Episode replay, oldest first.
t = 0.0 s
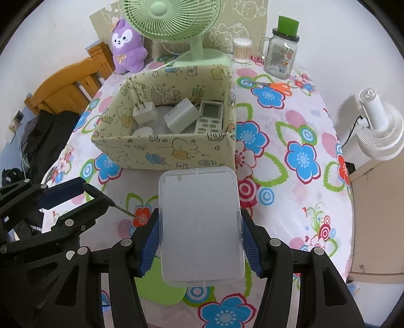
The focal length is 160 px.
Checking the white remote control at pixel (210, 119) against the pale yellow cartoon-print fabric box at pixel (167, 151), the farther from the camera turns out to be the white remote control.
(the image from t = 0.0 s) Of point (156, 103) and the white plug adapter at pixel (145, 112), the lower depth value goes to the white plug adapter at pixel (145, 112).
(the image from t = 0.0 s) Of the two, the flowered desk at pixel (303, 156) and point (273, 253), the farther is the flowered desk at pixel (303, 156).
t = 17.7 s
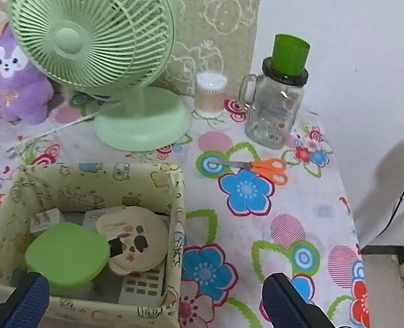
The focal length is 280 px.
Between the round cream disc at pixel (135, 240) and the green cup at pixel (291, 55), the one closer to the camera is the round cream disc.
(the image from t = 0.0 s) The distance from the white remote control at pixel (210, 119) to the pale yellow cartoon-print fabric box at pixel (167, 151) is 4.4 in.
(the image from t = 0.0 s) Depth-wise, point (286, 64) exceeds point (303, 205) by 2.8 in.
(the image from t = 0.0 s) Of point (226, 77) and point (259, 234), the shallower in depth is point (259, 234).
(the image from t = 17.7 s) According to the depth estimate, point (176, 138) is 18.0 in from the camera.
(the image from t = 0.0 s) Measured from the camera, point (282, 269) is 2.1 in away.
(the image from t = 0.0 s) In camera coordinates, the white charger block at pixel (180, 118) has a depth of 9.6 in.
